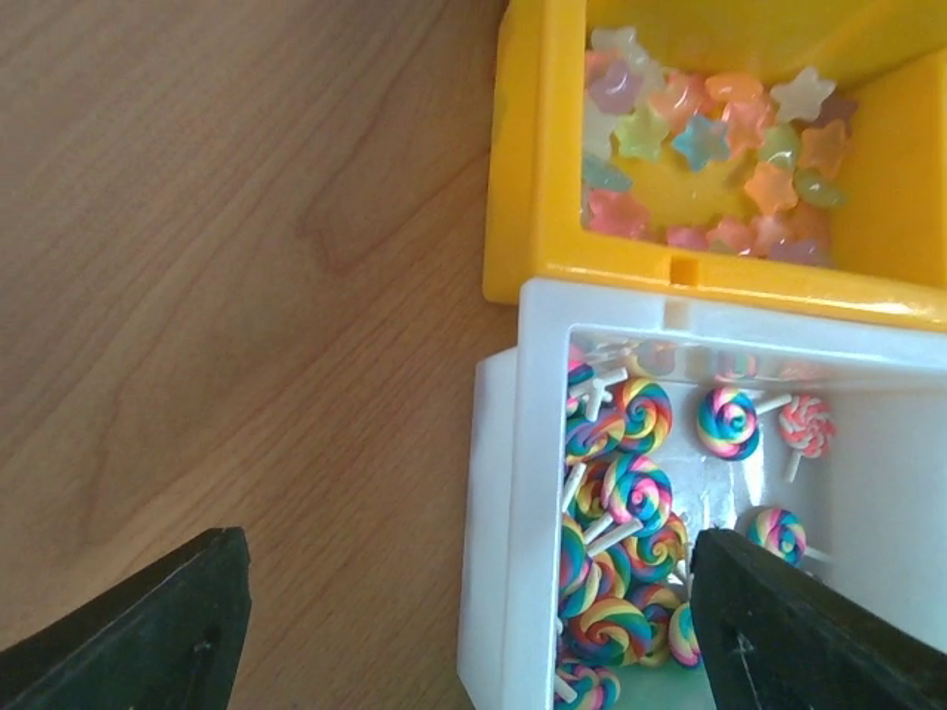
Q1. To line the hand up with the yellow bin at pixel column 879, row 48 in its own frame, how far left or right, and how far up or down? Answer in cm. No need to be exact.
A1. Right by 14cm, up by 9cm

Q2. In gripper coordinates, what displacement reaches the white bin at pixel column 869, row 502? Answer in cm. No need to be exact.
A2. Right by 14cm, down by 6cm, forward by 9cm

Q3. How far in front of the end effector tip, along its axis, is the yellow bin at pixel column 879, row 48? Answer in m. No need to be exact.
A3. 0.16m

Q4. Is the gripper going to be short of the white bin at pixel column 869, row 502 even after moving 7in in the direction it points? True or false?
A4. False

